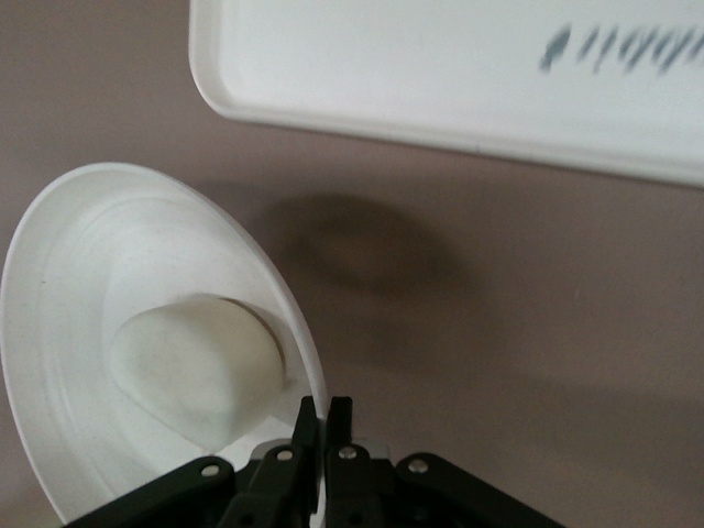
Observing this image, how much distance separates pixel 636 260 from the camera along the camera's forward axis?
7.27 inches

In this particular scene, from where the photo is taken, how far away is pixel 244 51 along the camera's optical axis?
249 mm

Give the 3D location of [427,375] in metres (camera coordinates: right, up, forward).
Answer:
(0.041, -0.062, 0.239)

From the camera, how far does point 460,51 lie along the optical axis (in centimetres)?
19.7

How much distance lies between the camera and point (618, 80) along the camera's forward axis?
0.172 m

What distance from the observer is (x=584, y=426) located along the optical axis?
0.207 metres

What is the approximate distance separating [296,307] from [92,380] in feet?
0.494

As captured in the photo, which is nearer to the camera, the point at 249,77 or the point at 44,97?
the point at 249,77

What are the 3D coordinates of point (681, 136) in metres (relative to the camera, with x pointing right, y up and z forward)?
(0.129, 0.051, 0.166)

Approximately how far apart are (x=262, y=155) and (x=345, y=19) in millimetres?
90

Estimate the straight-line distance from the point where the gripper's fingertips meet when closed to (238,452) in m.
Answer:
0.063

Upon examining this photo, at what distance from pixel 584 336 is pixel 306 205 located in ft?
0.533

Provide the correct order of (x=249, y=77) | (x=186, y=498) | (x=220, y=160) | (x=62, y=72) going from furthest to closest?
(x=62, y=72), (x=220, y=160), (x=249, y=77), (x=186, y=498)

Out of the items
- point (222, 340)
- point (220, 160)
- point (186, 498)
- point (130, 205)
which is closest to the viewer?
point (186, 498)

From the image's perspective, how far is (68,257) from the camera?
20.7 centimetres

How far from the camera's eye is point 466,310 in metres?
0.222

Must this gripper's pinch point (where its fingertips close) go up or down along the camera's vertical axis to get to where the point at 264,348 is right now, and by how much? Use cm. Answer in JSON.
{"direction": "up", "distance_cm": 2.6}

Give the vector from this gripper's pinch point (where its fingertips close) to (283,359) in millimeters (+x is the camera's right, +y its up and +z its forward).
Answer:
(-20, 20, 17)

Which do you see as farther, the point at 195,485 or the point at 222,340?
the point at 222,340

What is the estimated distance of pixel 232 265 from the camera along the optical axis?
18.0cm

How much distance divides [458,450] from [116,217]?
0.705 ft

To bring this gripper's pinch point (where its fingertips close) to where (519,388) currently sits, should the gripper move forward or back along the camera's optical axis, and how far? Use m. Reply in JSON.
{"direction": "forward", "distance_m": 0.054}

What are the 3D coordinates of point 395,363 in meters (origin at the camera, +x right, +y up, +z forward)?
(0.023, -0.056, 0.246)

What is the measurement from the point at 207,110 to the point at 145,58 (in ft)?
0.215

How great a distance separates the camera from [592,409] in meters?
0.204

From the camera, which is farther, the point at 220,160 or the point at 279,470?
the point at 220,160

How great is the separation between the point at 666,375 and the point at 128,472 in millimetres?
273
